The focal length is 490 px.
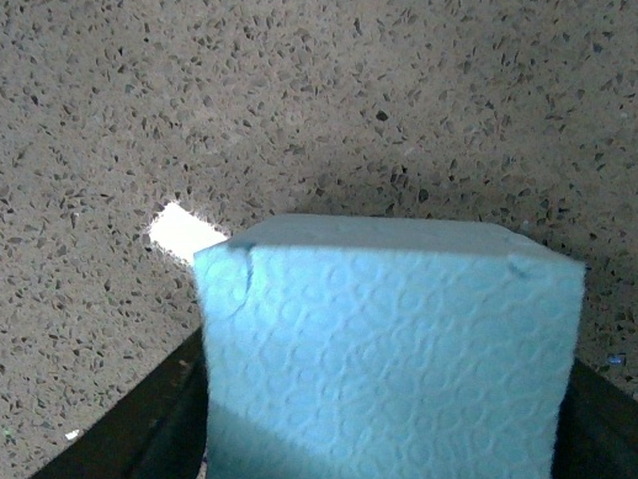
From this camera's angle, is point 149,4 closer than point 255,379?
No

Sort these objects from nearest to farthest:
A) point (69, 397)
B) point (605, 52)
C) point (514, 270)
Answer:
point (514, 270) < point (605, 52) < point (69, 397)

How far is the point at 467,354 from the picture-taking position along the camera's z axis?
2.92 inches

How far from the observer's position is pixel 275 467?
7.9 cm

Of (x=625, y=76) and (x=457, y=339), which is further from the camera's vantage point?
(x=625, y=76)

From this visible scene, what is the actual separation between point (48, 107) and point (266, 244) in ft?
0.339

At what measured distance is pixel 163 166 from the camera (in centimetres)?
14.0

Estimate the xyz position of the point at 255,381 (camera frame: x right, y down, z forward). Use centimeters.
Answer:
(-1.0, 2.2, 7.8)

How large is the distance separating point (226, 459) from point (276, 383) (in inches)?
0.62

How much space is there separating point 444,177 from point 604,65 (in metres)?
0.050

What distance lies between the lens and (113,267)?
0.145 meters

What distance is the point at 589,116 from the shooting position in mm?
127

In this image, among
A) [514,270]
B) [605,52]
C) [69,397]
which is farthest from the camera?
[69,397]

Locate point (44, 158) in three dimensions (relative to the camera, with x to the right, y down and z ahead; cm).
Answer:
(-8.1, -2.4, 14.3)

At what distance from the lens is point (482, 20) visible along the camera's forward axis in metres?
0.127

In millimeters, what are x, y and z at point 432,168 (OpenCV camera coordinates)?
(31, -19, 132)

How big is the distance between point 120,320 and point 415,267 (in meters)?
0.106

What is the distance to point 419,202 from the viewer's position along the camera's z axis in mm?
134

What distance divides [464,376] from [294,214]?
2.84 inches

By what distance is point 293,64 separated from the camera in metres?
0.133

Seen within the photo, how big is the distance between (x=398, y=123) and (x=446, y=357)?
0.249 ft

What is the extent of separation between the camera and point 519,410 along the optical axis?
7.5cm

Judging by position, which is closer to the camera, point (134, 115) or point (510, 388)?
point (510, 388)
